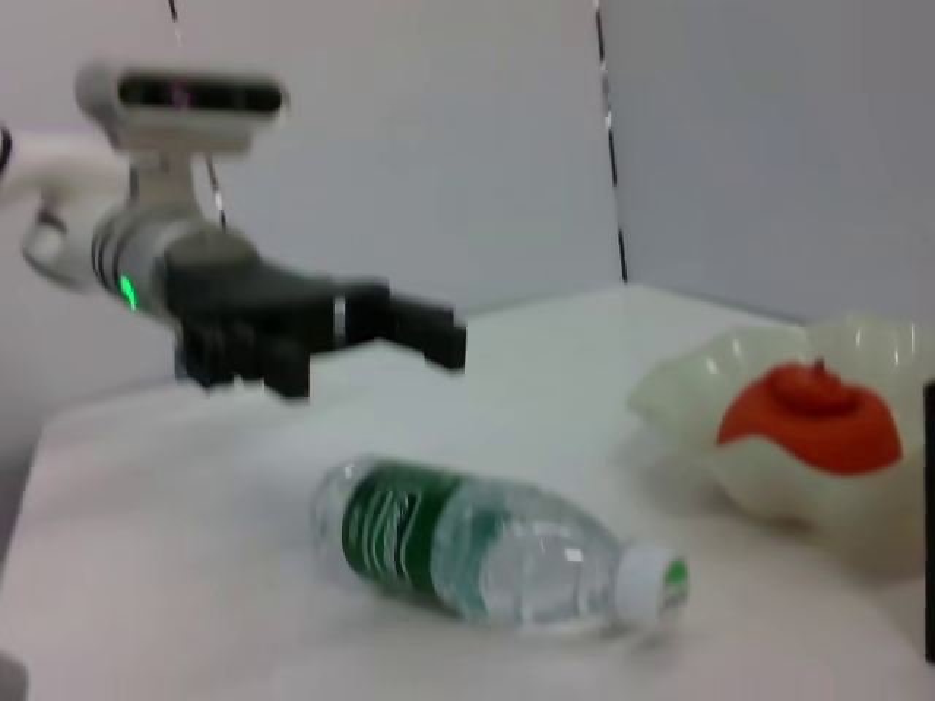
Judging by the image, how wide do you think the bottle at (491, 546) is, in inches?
2.4
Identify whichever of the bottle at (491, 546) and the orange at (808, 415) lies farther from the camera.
orange
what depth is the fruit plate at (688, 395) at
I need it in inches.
20.0
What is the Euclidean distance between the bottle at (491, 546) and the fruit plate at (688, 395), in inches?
7.7
